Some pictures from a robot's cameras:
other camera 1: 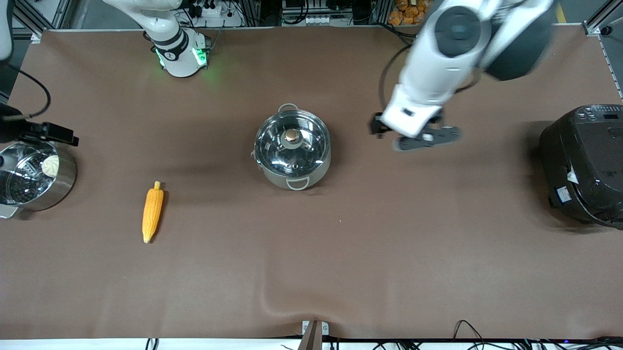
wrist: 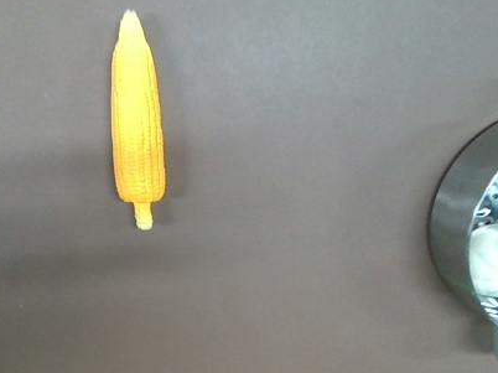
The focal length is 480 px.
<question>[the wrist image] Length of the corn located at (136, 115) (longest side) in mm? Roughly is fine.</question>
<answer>Approximately 212 mm.</answer>
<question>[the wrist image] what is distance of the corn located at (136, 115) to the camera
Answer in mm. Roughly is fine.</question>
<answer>About 457 mm from the camera.</answer>
